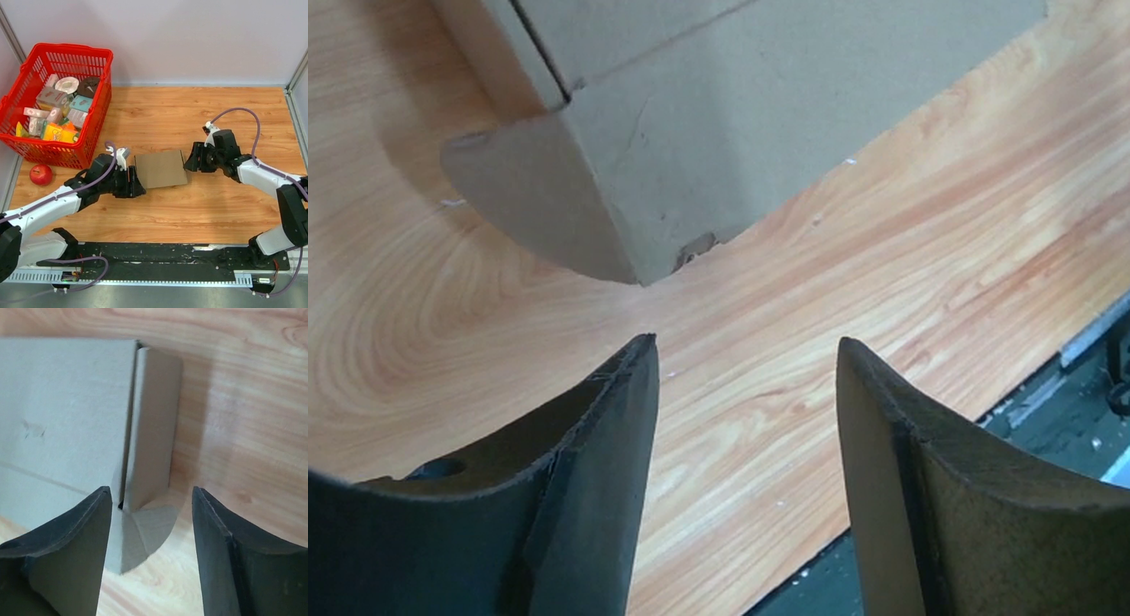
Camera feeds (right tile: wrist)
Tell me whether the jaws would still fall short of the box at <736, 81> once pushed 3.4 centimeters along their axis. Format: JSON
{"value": true}
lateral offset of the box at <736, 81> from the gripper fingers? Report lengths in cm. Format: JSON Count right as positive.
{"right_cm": -0.3}
